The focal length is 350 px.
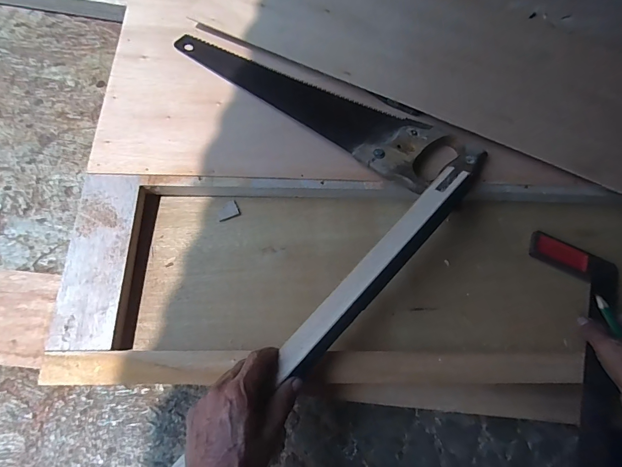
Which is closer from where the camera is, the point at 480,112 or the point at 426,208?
the point at 426,208

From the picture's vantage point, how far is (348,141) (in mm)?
523

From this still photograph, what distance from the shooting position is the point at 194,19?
59.2cm

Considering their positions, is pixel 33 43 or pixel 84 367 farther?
pixel 33 43

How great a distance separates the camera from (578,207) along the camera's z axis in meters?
0.527

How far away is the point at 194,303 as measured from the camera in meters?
0.478

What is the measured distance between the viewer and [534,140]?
53.9 cm

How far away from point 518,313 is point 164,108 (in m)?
0.604

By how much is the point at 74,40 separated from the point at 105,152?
0.337 metres

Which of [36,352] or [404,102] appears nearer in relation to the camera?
[36,352]

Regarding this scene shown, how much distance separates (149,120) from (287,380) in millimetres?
427

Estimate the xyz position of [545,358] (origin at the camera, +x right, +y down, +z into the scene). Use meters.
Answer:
(0.304, 0.162, 0.457)

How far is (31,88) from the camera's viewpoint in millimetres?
639

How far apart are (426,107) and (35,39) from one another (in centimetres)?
74.0

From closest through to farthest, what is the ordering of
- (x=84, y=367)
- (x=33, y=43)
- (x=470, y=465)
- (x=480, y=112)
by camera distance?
(x=84, y=367), (x=470, y=465), (x=480, y=112), (x=33, y=43)

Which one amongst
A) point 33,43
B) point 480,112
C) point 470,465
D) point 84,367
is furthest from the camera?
point 33,43

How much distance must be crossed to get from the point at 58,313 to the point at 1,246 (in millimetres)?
213

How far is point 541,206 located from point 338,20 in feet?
1.431

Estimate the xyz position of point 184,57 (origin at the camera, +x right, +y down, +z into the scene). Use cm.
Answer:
(-20.6, -28.9, 57.6)

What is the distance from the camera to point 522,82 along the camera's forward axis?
57.2 centimetres

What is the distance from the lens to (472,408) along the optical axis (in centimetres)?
45.2

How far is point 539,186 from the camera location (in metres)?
0.526

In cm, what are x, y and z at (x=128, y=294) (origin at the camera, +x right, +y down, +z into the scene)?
(-24.1, 8.1, 46.4)
